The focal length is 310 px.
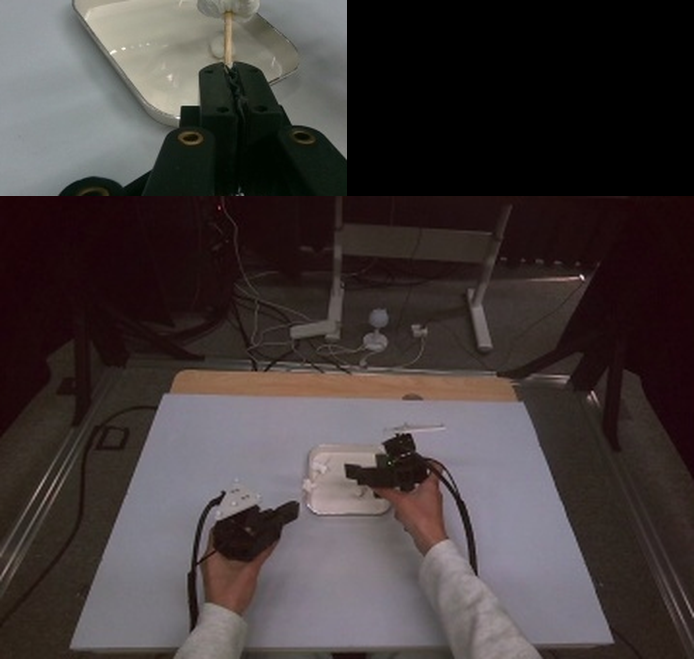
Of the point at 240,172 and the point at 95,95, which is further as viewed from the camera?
the point at 95,95

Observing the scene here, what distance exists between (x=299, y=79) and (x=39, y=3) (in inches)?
8.98

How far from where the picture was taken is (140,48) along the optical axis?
0.791 feet

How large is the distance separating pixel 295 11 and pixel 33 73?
0.28m

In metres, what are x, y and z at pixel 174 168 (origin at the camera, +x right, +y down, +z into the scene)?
(0.000, 0.014, 0.064)

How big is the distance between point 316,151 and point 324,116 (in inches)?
7.52

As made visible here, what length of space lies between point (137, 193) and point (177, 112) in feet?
0.46

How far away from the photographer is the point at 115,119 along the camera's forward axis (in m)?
0.20

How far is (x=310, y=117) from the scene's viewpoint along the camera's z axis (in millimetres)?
232

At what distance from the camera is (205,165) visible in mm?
64

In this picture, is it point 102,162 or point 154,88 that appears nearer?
point 102,162

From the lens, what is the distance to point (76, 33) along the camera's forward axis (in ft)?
0.79

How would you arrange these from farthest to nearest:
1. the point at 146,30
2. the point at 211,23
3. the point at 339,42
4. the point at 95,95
the point at 339,42 → the point at 211,23 → the point at 146,30 → the point at 95,95

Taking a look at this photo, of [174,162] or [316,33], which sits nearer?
[174,162]

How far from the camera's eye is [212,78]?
0.332ft

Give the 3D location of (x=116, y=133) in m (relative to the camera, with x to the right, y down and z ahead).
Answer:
(-0.034, 0.021, 0.191)

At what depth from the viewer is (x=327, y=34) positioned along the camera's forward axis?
0.32 meters

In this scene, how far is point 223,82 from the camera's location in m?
0.10

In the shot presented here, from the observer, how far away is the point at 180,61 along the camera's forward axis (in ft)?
0.79

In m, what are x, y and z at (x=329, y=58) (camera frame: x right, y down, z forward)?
(0.154, -0.039, 0.288)

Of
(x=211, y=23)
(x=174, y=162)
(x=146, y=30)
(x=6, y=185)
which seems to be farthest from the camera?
(x=211, y=23)

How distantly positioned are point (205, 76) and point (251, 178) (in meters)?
0.04
